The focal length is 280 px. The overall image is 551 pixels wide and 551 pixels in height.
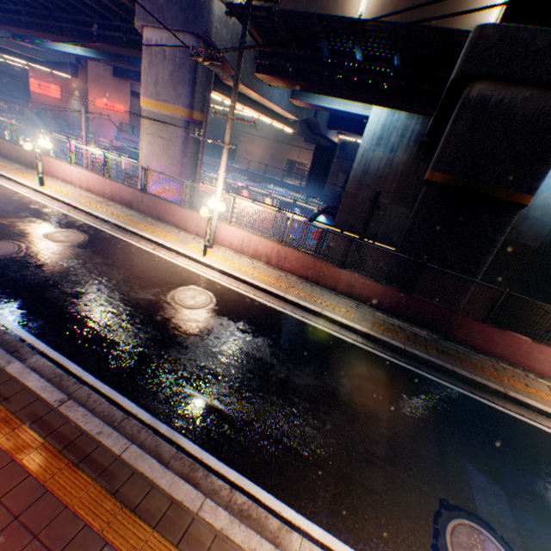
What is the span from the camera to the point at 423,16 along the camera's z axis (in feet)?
30.4

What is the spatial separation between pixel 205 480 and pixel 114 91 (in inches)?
1995

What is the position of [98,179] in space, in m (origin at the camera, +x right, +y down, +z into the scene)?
(-9.13, -4.95, 14.22)

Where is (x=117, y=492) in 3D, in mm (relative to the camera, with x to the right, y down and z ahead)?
(-2070, 2837, 3609)

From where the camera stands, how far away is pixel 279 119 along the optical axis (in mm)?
22594

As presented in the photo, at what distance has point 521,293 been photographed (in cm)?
1775

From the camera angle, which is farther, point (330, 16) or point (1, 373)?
point (330, 16)

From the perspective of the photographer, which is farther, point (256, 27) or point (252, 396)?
point (256, 27)

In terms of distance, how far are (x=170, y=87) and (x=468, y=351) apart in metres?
16.5

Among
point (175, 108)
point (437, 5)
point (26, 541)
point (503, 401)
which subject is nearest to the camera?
point (26, 541)

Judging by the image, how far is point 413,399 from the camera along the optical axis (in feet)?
22.4

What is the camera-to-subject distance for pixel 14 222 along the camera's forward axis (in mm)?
10094

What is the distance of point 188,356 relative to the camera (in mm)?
6305

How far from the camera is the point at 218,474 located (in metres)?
4.27

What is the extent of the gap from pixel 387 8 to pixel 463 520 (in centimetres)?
1425

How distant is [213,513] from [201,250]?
9152 mm

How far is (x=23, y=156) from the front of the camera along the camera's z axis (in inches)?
632

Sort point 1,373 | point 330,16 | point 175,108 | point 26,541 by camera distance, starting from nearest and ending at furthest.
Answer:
point 26,541, point 1,373, point 330,16, point 175,108

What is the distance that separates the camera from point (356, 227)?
2061cm

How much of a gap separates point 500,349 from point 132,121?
56.5 metres

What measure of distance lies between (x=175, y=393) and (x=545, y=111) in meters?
12.7

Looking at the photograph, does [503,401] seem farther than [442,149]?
No

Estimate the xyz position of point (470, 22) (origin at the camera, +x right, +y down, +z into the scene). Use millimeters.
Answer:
(6271, -8126, 8859)
